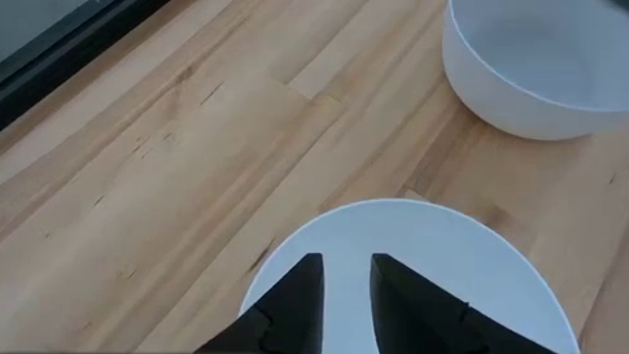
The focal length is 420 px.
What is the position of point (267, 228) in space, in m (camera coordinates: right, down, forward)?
(-0.030, 0.033, 0.268)

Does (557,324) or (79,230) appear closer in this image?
(557,324)

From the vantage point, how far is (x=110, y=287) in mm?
245

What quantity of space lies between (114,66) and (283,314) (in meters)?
0.31

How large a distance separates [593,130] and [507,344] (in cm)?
26.1

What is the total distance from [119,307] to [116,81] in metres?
0.17

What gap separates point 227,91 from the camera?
0.32m

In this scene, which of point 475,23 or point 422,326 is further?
point 475,23

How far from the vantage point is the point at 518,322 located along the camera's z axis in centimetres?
20.3

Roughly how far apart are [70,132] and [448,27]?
0.27 m

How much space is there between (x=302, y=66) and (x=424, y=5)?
128mm

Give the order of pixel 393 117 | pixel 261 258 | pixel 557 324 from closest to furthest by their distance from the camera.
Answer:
pixel 557 324
pixel 261 258
pixel 393 117

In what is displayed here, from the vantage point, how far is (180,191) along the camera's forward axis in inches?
10.90

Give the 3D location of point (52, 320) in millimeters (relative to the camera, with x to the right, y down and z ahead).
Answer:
(-151, 83, 234)

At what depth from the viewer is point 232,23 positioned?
351mm

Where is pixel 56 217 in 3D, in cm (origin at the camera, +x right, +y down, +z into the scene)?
(-16.5, 2.6, 26.4)

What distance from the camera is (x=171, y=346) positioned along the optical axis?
0.23 metres

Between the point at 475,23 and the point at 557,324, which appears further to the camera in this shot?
the point at 475,23

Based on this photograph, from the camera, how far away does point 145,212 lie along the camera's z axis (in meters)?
0.27

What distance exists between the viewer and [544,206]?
28.7 cm

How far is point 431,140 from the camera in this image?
306 millimetres

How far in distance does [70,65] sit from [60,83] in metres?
0.02

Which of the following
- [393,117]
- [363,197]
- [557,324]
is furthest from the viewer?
[393,117]
